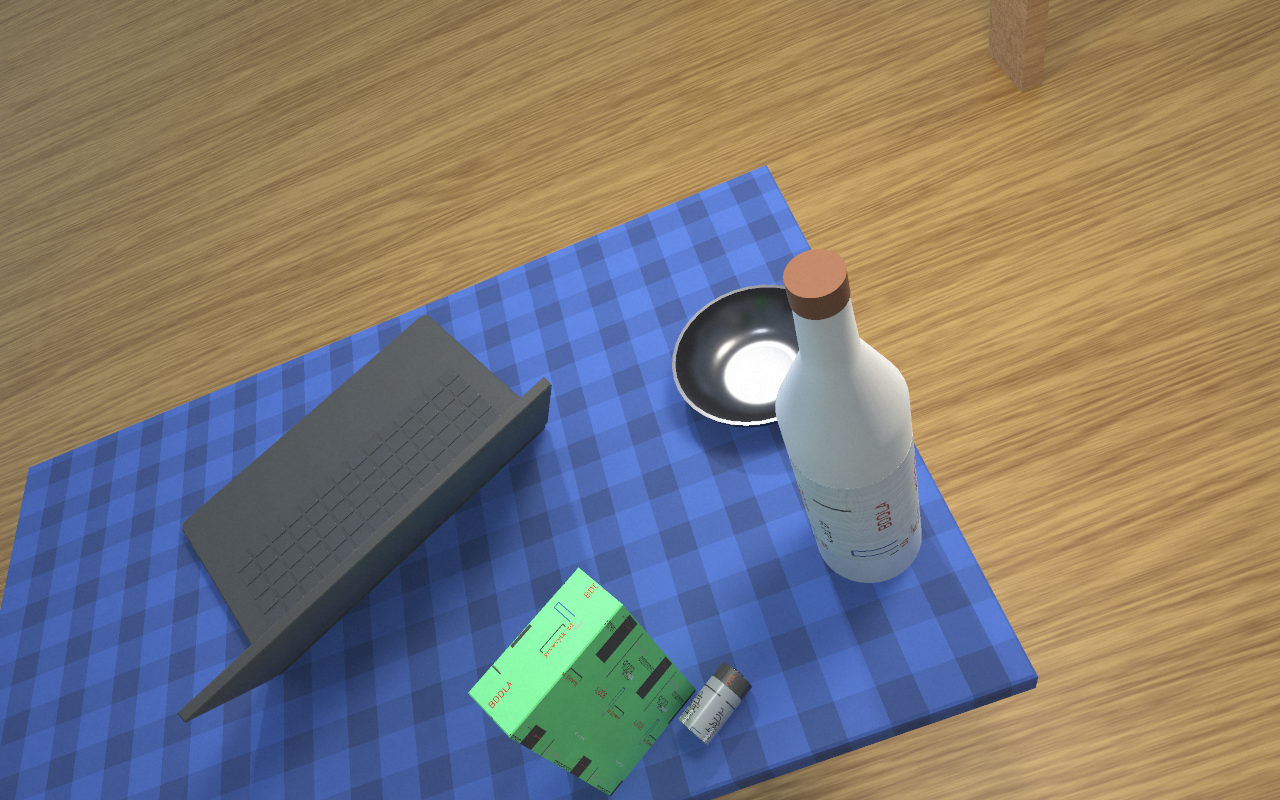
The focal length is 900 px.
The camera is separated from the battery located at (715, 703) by 60.9 cm.
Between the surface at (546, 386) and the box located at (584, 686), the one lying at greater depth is the surface at (546, 386).
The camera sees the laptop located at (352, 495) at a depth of 81.5 cm.
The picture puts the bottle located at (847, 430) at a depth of 48.9 cm.
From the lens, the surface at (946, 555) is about 64.3 cm away.
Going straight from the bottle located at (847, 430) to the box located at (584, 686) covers 20.8 cm.
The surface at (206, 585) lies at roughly 82.5 cm from the camera.
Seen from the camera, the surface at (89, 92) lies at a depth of 301.7 cm.
